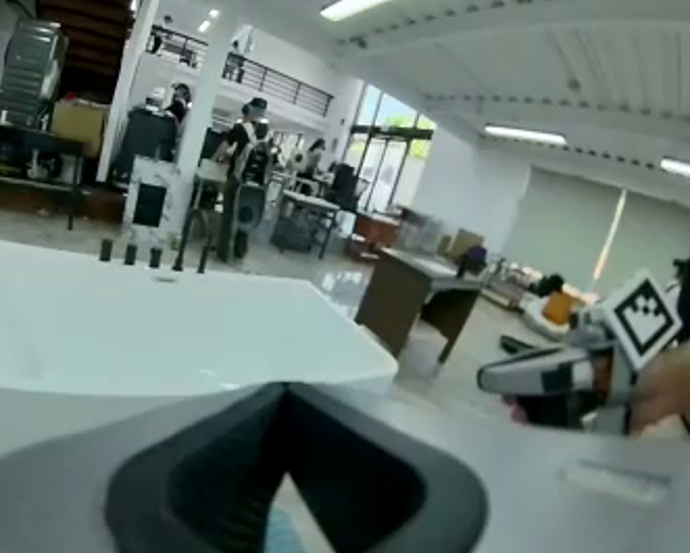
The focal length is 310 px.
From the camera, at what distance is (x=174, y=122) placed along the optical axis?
9.739 feet

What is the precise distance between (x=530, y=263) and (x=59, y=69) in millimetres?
7708

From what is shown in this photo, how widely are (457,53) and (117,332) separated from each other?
4.053 m

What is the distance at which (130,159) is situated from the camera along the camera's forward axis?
2.829 meters

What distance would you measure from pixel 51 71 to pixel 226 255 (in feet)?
9.376

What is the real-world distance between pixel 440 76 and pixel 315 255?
3.058 meters

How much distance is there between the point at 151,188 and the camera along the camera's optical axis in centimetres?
250.5

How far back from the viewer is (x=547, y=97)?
11.114ft

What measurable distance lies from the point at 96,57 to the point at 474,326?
6249 millimetres

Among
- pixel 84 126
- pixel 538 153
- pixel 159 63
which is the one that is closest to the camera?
pixel 84 126

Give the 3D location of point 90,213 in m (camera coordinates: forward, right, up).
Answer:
(2.585, -2.657, 0.605)

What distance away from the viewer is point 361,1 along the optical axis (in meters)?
1.968

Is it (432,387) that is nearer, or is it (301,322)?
(301,322)

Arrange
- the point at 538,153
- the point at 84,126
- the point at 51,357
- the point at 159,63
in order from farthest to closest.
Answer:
the point at 538,153
the point at 159,63
the point at 84,126
the point at 51,357

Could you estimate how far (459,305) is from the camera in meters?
2.625

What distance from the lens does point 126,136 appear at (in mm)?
2736

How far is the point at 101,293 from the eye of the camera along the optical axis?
959 mm

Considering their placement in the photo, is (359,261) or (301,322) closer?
(301,322)

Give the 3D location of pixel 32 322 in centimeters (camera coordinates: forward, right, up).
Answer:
(80.5, -111.3, -21.6)

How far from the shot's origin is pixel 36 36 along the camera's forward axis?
5.377 ft

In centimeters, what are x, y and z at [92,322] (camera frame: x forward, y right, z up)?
(94.0, -91.9, -20.4)

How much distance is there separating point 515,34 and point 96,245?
4.263m

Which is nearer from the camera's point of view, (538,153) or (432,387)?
(432,387)
